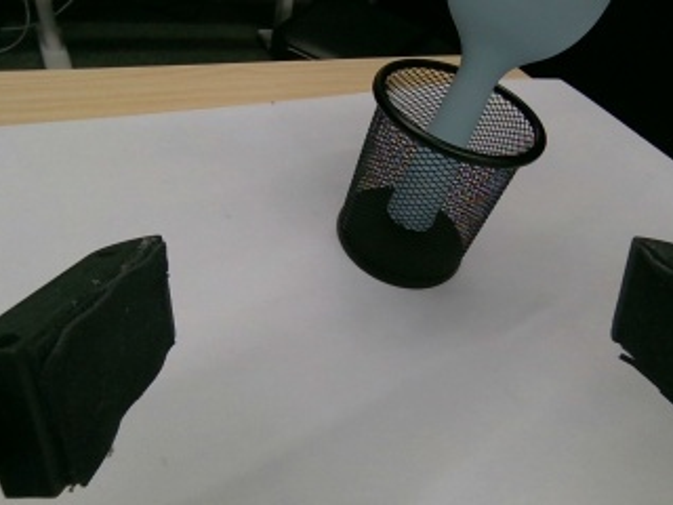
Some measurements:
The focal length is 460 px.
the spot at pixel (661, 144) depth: 563mm.
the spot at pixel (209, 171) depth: 298mm.
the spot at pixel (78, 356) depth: 66mm.
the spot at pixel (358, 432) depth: 204mm.
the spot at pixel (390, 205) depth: 233mm.
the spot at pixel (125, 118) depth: 315mm.
